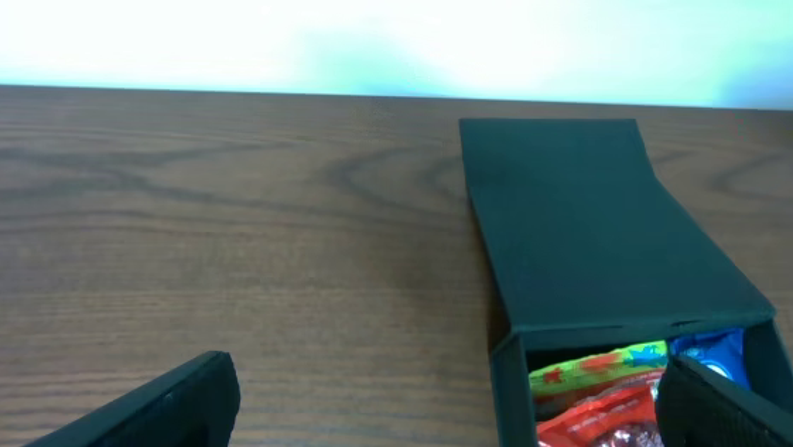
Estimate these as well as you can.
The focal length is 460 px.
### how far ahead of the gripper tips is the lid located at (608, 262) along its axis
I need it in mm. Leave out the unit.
243

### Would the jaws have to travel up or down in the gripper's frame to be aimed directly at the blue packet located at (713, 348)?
down

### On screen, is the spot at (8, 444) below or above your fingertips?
Below.

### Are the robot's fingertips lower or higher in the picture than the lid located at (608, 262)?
Lower.

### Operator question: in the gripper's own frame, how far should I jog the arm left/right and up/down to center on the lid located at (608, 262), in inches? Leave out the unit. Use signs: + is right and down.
+5.2, +4.9

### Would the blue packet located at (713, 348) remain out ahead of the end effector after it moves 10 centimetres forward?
Yes.

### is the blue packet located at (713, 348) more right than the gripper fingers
Yes.

